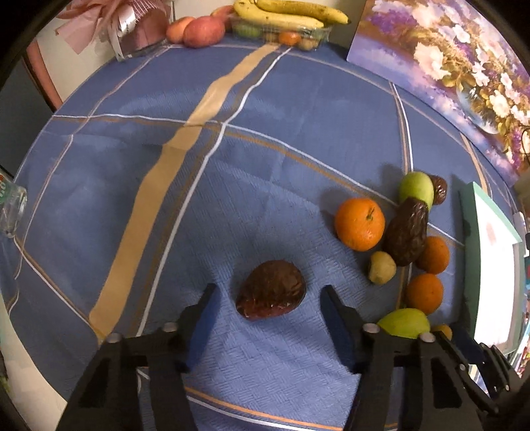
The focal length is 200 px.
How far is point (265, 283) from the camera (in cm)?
11.2
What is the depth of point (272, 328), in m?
0.127
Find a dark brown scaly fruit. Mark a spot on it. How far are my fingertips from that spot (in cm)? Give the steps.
Where the fingertips would meet: pixel (267, 286), depth ≈ 13.1 cm
Dark brown scaly fruit: pixel (271, 289), depth ≈ 11.1 cm
Forward = object depth - fingertip depth = 11.1 - 13.1 = -2.0 cm
Right of the fingertips ≈ 0.2 cm
Down from the fingertips ≈ -0.3 cm
Distance = sqrt(forward^2 + right^2 + down^2) = sqrt((-2.0)^2 + 0.2^2 + (-0.3)^2) = 2.0 cm
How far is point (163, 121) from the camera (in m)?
0.169
